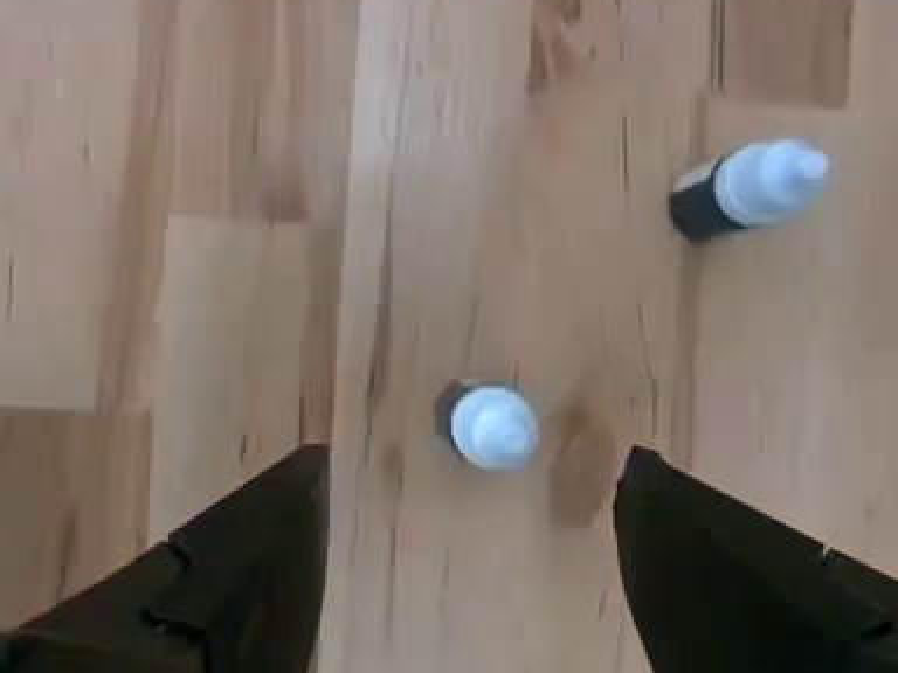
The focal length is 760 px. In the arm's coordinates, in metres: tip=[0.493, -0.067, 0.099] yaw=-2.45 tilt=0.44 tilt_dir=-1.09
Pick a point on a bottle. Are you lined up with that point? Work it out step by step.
Bottle: at (751, 188)
Where the gripper would land: (425, 461)
Gap right in the picture ≈ 0.067 m
Gap up in the picture ≈ 0.061 m
Picture right, in the arm's axes = (cos(yaw), sin(yaw)) = (cos(-2.45), sin(-2.45)) = (-0.770, -0.638)
Picture up, in the arm's axes = (-sin(yaw), cos(yaw)) = (0.638, -0.770)
Move = gap right * picture right + gap up * picture up = 0.067 * (-0.770, -0.638) + 0.061 * (0.638, -0.770) = (-0.013, -0.090) m
New position = tip + move = (0.493, -0.067) + (-0.013, -0.090) = (0.480, -0.157) m
Distance to move = sqrt((-0.013)^2 + (-0.090)^2) = 0.091 m
Lined up (within 0.02 m)? 0.091 >= 0.02, so no
